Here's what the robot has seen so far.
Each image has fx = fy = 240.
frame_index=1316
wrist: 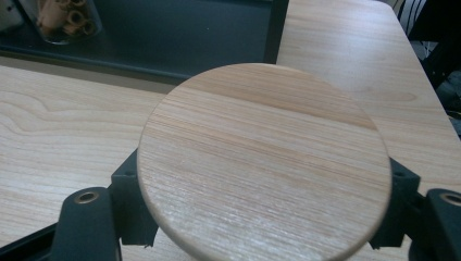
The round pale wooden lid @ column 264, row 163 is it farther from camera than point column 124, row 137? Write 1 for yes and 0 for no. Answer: 0
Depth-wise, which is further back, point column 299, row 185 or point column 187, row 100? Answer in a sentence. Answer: Between point column 299, row 185 and point column 187, row 100, the more distant from the lens is point column 187, row 100.
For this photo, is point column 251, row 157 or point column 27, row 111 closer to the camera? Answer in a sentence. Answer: Comparing point column 251, row 157 and point column 27, row 111, the smaller distance from the camera belongs to point column 251, row 157.
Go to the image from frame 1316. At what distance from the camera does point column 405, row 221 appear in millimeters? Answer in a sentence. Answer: The photo places point column 405, row 221 at a depth of 74 millimeters.
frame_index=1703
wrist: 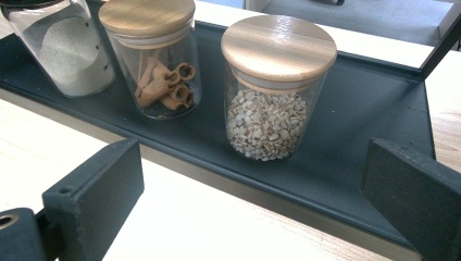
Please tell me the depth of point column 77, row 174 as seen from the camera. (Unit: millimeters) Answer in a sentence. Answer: The distance from the camera to point column 77, row 174 is 66 millimeters.
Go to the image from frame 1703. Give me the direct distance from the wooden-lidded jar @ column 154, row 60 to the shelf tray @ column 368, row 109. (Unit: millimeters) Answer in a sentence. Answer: The segment joining the wooden-lidded jar @ column 154, row 60 and the shelf tray @ column 368, row 109 has a length of 190 millimeters.
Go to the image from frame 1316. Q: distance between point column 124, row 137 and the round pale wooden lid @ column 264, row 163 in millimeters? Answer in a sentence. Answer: The distance separating point column 124, row 137 and the round pale wooden lid @ column 264, row 163 is roughly 145 millimeters.
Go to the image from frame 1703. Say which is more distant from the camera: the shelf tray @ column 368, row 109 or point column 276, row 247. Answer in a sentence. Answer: Seen from the camera, of the shelf tray @ column 368, row 109 and point column 276, row 247 the further one is the shelf tray @ column 368, row 109.
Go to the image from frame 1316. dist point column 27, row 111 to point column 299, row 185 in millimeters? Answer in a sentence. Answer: The distance separating point column 27, row 111 and point column 299, row 185 is roughly 235 millimeters.
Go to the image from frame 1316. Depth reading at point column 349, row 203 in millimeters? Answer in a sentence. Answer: Point column 349, row 203 has a depth from the camera of 63 millimeters.
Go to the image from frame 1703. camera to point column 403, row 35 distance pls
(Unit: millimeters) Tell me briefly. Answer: Point column 403, row 35 is at a depth of 1629 millimeters.
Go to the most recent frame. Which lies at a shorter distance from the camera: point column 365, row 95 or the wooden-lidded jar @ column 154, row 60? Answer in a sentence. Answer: For point column 365, row 95 versus the wooden-lidded jar @ column 154, row 60, closer to the camera is the wooden-lidded jar @ column 154, row 60.
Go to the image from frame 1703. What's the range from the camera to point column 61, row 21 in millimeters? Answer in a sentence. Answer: Measured from the camera, point column 61, row 21 is 175 millimeters away.
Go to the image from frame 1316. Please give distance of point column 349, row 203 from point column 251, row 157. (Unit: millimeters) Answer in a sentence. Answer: The distance of point column 349, row 203 from point column 251, row 157 is about 29 millimeters.
